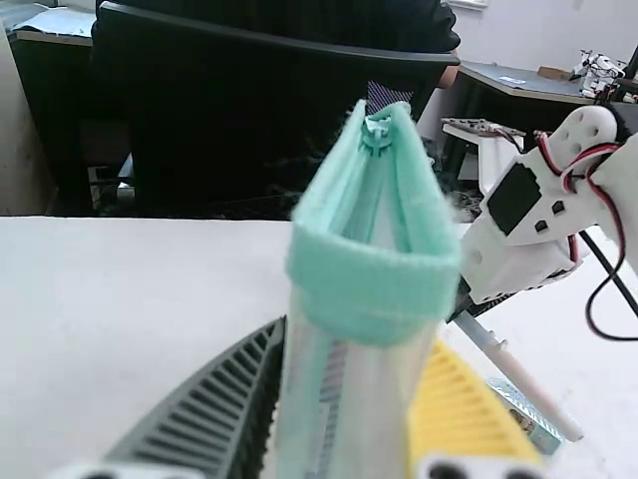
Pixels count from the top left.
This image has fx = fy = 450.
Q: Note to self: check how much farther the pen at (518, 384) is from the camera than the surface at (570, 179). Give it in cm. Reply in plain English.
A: Just about 6.4 centimeters.
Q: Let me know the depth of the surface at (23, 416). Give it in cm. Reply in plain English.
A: 26.5 centimeters.
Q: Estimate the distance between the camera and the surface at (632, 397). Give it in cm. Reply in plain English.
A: Roughly 34.7 centimeters from the viewpoint.
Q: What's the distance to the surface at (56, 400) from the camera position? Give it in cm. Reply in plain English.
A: 27.7 centimeters.
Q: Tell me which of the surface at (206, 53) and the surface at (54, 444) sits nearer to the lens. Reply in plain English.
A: The surface at (54, 444) is the nearer one.
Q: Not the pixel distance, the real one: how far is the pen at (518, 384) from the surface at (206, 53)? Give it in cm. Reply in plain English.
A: Estimated: 48.5 centimeters.
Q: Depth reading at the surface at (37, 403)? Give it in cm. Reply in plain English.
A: 27.4 centimeters, roughly.
